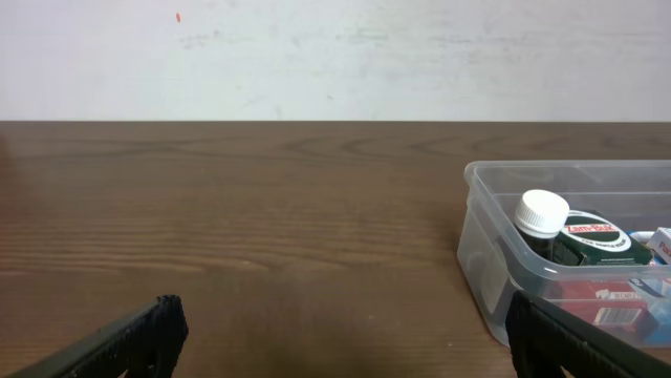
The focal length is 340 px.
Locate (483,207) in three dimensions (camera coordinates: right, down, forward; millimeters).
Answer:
(111, 13, 261)

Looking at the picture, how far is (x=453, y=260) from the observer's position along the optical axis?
13.41 inches

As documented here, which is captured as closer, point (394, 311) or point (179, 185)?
point (394, 311)

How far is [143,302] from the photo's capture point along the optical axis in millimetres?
288

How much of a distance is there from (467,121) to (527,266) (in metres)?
0.47

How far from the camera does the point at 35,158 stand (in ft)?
1.58

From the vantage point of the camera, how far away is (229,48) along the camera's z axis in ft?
1.76

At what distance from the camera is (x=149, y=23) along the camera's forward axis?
0.51m

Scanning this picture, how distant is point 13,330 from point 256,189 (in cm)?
25.1

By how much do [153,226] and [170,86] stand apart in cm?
29.9

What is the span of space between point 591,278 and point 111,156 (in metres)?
0.57

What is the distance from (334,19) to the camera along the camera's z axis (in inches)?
20.44

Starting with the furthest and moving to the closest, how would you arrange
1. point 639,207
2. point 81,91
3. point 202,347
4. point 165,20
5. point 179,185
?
point 81,91, point 165,20, point 179,185, point 639,207, point 202,347

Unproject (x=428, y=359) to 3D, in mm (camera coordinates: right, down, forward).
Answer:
(67, 128, 255)

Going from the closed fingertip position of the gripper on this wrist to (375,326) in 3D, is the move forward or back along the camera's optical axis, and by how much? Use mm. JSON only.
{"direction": "forward", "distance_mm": 182}

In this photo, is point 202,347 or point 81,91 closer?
point 202,347

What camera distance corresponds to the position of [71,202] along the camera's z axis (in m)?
0.40

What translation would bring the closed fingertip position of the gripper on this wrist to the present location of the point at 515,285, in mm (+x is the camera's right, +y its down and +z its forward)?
(120, 31, 134)

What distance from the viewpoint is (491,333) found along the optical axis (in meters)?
0.28

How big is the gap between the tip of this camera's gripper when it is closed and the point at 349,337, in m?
0.19

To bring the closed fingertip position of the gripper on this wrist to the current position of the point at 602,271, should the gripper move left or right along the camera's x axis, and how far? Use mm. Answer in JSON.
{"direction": "right", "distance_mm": 160}

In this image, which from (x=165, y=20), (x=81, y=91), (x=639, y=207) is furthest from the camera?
(x=81, y=91)

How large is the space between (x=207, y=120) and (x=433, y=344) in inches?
20.33

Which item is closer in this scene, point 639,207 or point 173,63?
point 639,207

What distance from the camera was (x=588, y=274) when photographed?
0.20 metres

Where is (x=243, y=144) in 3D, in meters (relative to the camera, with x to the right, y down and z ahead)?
(-0.148, -0.071, 0.533)

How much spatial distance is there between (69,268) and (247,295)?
175mm
